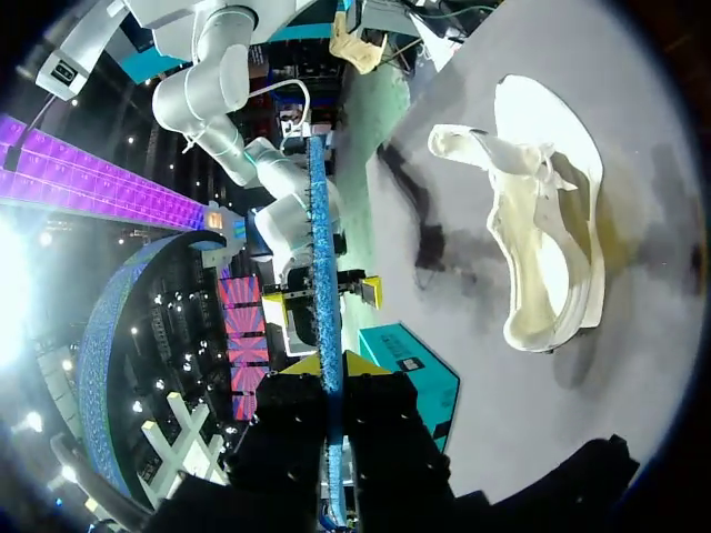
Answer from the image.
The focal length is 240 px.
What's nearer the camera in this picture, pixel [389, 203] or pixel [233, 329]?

pixel [389, 203]

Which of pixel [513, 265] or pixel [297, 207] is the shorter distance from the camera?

pixel [513, 265]

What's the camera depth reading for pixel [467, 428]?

36.3 cm

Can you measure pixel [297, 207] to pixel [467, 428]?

56.5 cm

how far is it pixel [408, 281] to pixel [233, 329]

662.9 cm

